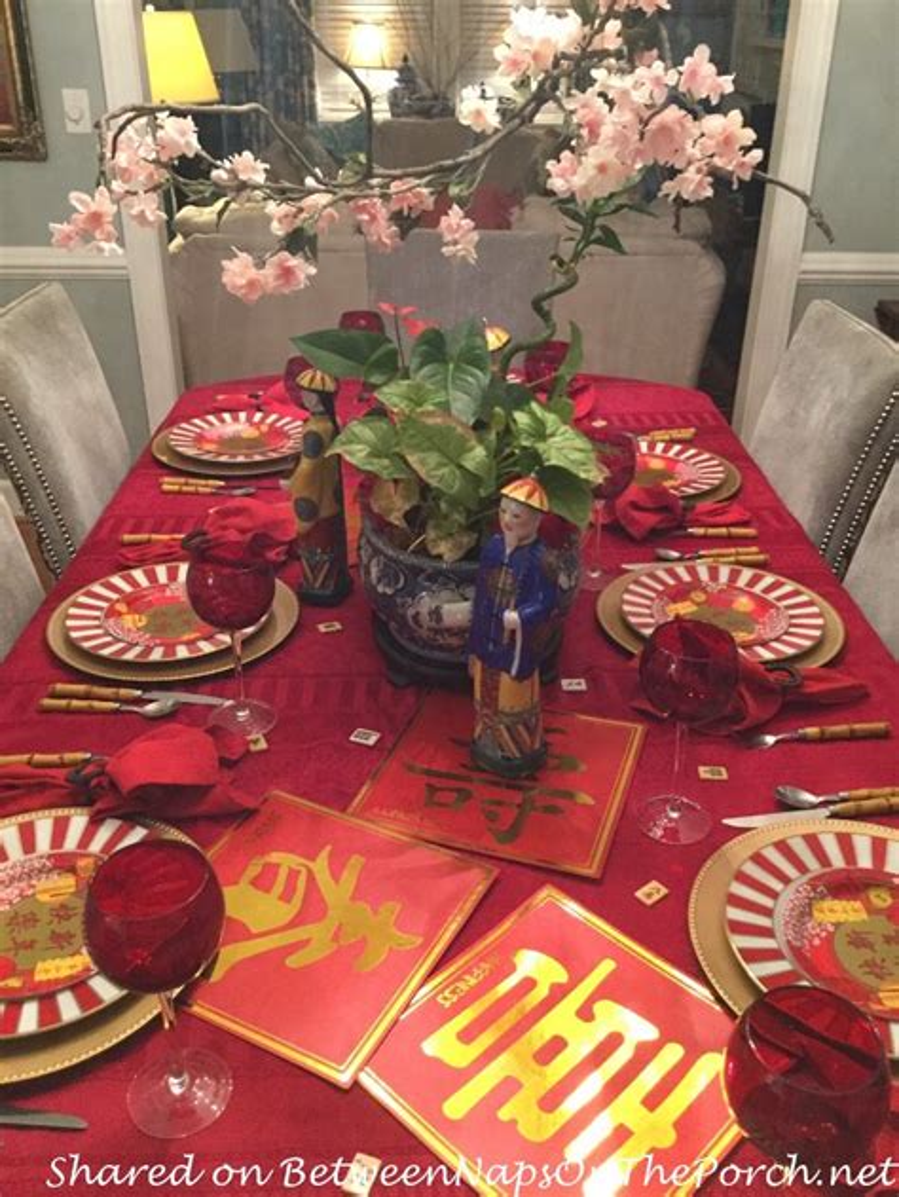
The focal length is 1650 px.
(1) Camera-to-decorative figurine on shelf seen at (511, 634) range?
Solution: 1.62 m
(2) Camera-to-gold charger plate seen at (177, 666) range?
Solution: 1.87 m
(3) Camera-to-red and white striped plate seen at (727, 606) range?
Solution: 1.98 m
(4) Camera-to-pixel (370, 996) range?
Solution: 1.45 m
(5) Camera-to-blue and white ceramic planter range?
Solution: 1.77 m
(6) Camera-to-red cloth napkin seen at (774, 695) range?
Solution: 1.77 m
